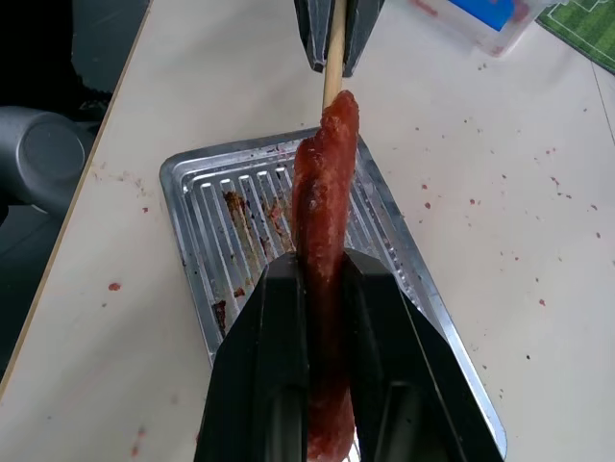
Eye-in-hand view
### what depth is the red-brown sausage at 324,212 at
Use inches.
3 inches.

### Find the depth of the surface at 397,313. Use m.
0.07 meters.

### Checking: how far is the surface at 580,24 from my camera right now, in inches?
15 inches.

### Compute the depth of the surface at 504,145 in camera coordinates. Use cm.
30 centimeters.

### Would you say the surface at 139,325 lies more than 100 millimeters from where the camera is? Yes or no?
Yes.

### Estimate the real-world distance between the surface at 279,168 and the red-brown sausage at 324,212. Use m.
0.17 meters.

